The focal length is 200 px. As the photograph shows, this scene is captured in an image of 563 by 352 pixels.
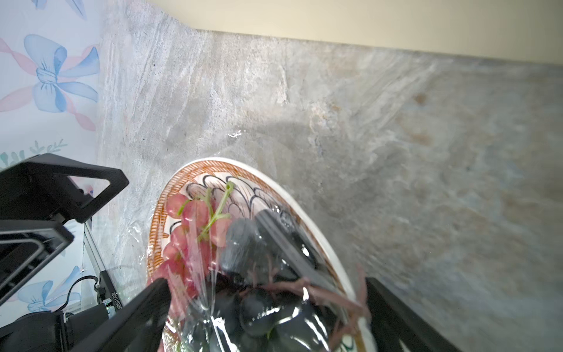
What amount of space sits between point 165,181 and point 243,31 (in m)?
0.19

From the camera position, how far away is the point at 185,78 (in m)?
0.22

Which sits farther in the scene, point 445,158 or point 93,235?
point 93,235

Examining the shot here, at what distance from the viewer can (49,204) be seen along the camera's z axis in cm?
17.9

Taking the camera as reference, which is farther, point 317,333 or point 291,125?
point 291,125

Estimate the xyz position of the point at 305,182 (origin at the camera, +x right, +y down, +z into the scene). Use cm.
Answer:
(2.5, 0.4, 13.4)

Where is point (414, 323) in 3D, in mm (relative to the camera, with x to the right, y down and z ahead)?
(48, 45, 64)

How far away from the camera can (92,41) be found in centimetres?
46.6

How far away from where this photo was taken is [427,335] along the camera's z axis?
60 millimetres

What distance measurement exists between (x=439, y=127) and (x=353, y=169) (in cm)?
4.3

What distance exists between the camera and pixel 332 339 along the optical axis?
0.08 m

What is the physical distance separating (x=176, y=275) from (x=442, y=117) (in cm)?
18.1

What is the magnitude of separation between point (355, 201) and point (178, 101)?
8.42 inches

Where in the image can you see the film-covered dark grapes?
[274, 316]

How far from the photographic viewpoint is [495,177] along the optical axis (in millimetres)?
82

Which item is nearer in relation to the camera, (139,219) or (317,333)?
(317,333)

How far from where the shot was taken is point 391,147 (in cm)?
10.4

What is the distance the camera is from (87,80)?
47.8 cm
